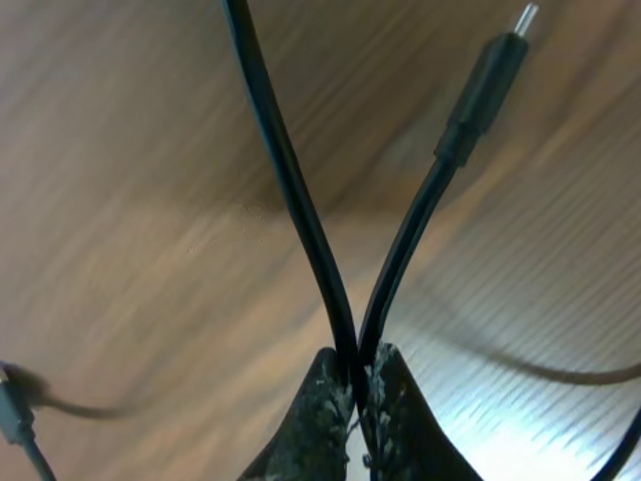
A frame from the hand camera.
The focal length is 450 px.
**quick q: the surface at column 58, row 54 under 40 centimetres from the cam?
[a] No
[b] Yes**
[b]

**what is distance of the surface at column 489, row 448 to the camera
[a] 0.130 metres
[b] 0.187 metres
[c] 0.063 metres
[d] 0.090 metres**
[b]

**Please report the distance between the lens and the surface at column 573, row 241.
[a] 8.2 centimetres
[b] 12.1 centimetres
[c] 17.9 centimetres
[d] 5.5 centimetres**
[c]

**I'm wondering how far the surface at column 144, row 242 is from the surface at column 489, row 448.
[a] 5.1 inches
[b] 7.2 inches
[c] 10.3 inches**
[b]

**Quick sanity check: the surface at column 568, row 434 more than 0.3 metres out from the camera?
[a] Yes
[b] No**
[b]

